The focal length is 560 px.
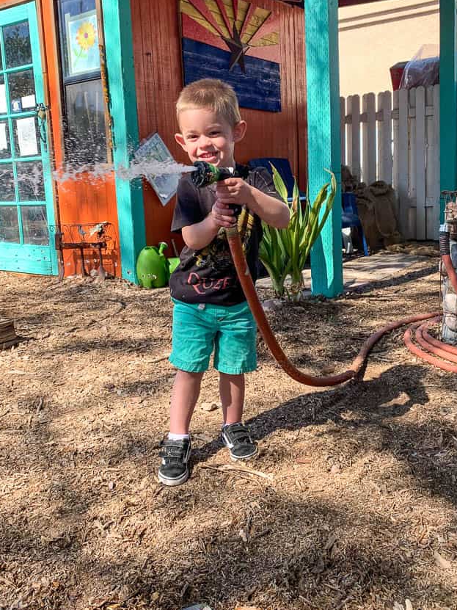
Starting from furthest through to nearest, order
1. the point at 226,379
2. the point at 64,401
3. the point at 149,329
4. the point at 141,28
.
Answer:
1. the point at 141,28
2. the point at 149,329
3. the point at 64,401
4. the point at 226,379

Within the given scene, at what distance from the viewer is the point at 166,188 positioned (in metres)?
5.30

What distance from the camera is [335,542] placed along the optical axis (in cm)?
152

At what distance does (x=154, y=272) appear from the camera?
4.87 metres

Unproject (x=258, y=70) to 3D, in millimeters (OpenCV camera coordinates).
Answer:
(357, -2776, 6465)

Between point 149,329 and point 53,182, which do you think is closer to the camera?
point 149,329

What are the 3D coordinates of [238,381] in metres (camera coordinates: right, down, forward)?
(0.03, 0.27, 2.04)

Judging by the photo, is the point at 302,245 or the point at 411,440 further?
the point at 302,245

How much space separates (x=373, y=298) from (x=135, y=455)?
2.66 m

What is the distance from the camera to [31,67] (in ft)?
17.3

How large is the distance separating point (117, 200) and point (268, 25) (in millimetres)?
3316

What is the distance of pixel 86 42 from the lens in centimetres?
494

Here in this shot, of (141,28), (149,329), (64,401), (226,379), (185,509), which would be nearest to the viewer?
(185,509)

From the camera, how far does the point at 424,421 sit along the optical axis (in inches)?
86.8

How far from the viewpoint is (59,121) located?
5.23 m

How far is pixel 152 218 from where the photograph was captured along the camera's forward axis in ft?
17.2

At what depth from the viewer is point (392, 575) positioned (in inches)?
54.8

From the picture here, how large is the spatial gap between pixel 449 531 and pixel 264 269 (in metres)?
3.65

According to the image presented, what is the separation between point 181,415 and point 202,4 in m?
5.00

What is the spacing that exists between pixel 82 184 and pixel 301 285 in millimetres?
2532

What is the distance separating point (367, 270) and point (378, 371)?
2.63 meters

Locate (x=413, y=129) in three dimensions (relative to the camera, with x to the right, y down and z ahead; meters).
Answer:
(2.31, -2.19, 6.89)

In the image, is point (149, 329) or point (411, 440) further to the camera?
point (149, 329)
